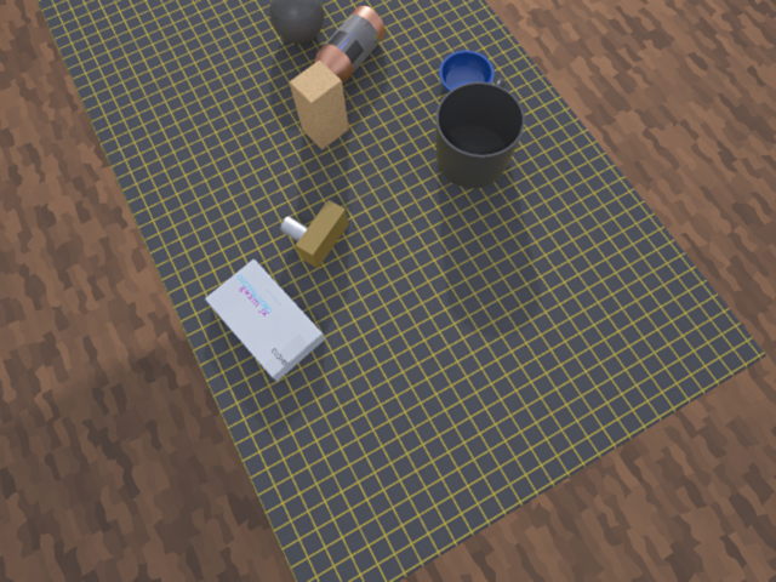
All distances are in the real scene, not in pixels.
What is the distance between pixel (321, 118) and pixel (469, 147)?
17 cm.
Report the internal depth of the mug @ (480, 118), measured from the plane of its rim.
7 cm.
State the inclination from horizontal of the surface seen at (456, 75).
1°.
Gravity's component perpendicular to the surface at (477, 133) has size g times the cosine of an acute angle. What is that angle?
0°.
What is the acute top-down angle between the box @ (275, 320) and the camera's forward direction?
39°.
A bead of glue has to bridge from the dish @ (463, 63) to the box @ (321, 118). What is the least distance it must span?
12 cm.
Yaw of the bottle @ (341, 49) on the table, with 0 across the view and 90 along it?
56°.
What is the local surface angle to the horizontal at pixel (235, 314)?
0°.
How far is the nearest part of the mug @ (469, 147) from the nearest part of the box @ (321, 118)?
10 cm.
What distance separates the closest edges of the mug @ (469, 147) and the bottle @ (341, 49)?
13 cm.
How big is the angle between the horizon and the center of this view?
71°.
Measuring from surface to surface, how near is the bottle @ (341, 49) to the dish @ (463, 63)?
8 cm.
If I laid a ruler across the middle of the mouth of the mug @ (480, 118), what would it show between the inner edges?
9 cm.
